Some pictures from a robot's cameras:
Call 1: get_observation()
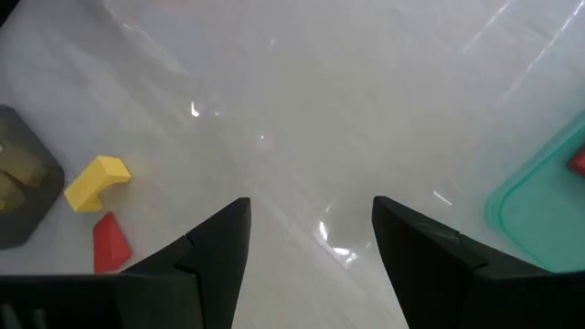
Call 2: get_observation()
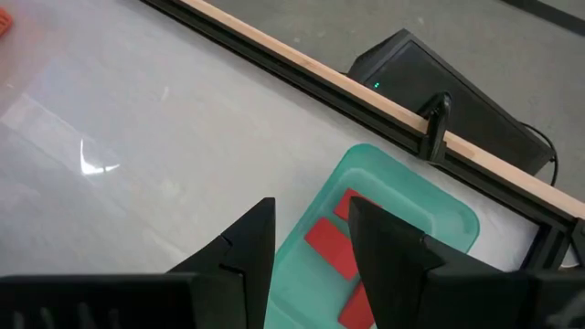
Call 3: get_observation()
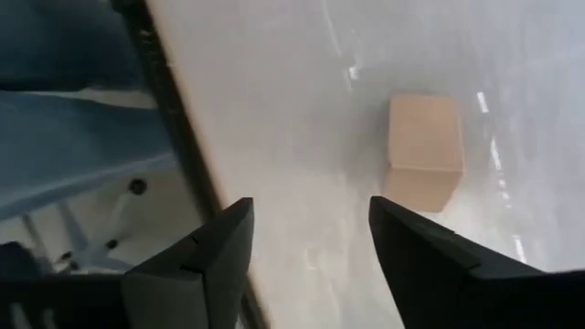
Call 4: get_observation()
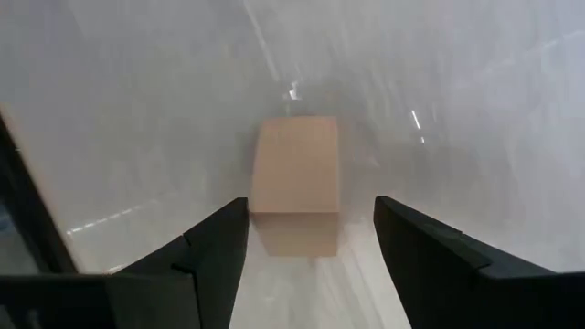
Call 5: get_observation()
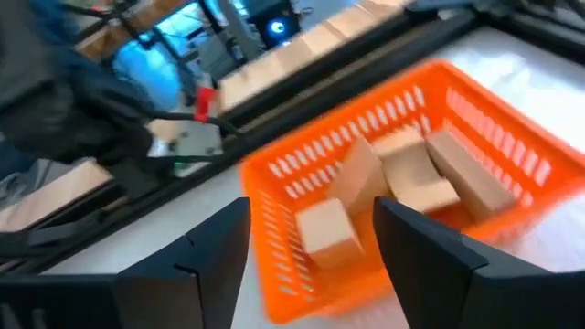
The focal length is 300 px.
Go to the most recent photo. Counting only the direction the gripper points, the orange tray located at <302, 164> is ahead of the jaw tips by 5 inches.
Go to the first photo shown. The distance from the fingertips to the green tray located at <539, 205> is 9 inches.
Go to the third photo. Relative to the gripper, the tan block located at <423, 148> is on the right.
